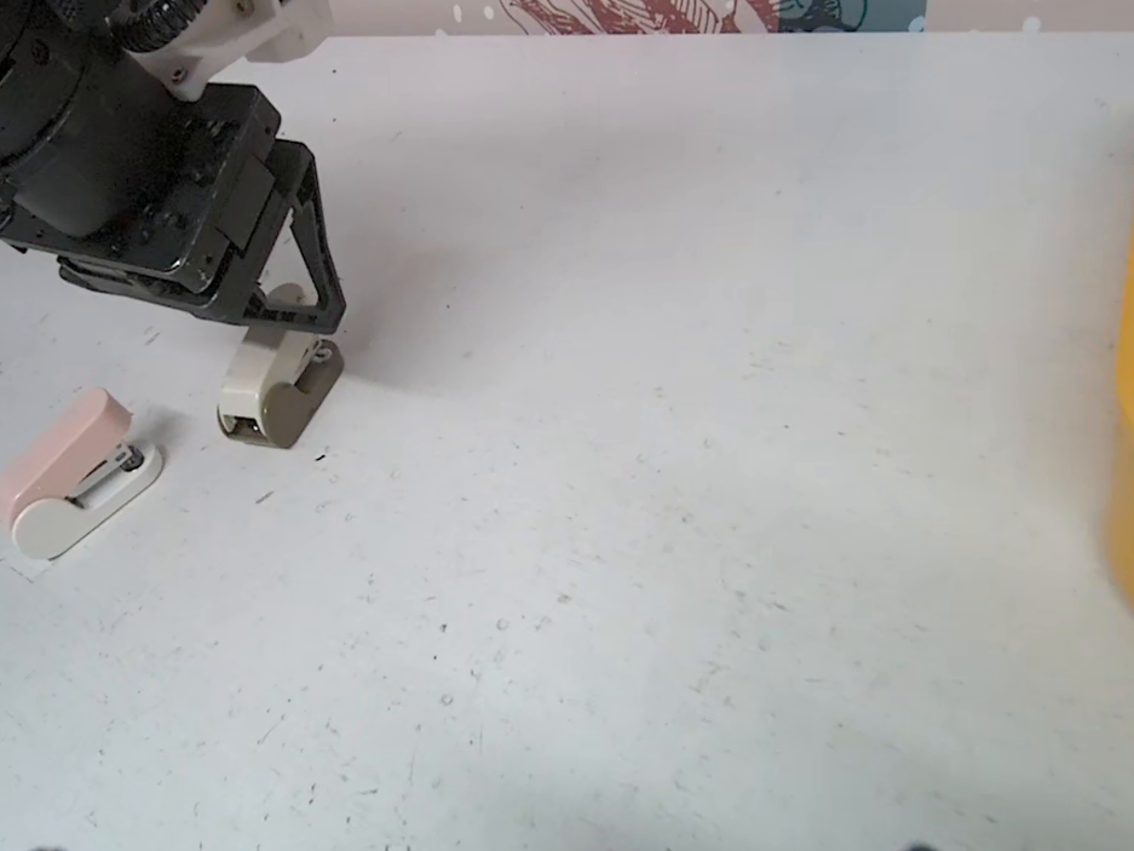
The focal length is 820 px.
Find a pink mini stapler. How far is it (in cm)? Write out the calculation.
Location: (85, 472)
Edge pixels: (39, 439), (106, 518)
Size in pixels = √((106 - 39)² + (518 - 439)²) = 104 px
Physical size ≈ 4.1 cm
Depth = focal length × physical size / size in pixels = 820 × 4.1 / 104 = 32.3 cm
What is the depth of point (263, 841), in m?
0.236
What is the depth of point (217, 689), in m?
0.277
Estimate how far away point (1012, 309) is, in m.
0.309
